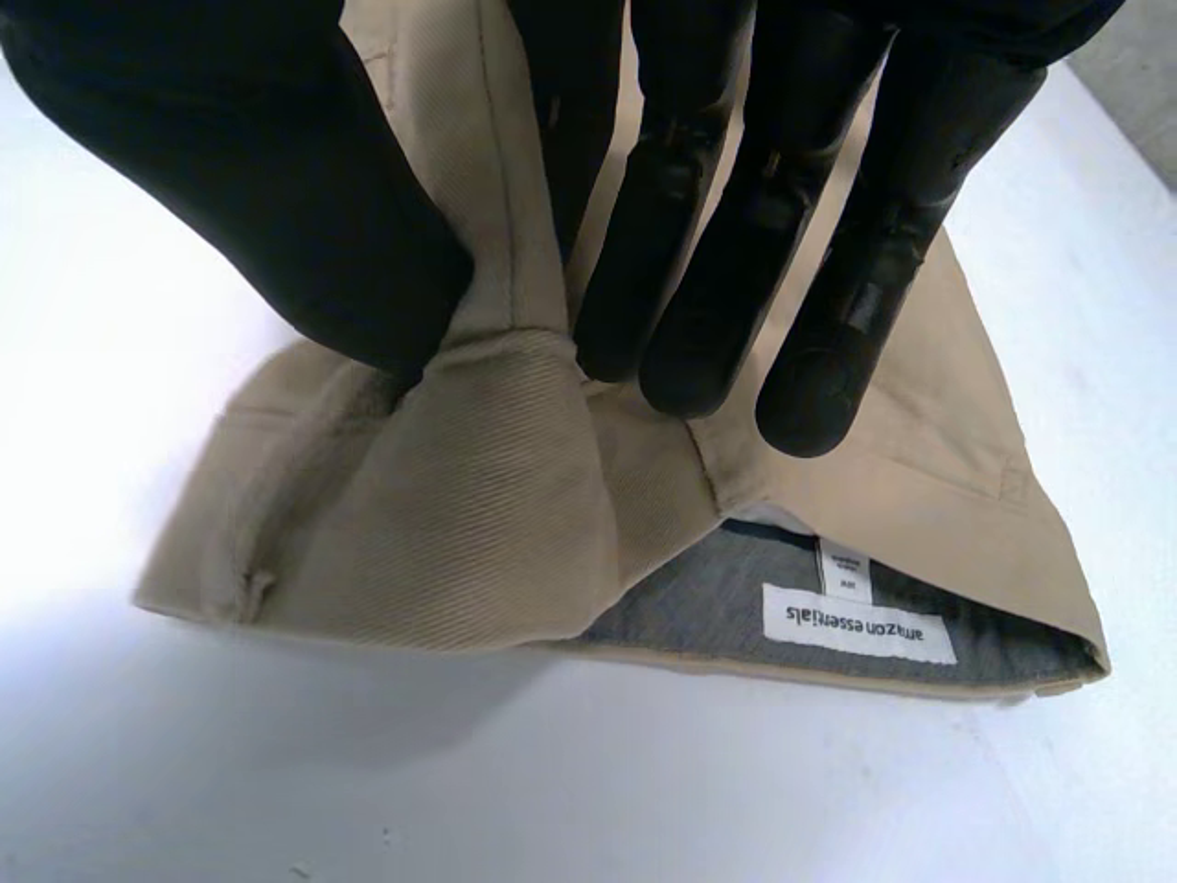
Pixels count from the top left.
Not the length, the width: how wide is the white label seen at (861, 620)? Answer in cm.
1.6 cm
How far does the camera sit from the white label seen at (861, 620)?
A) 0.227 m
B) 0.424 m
A)
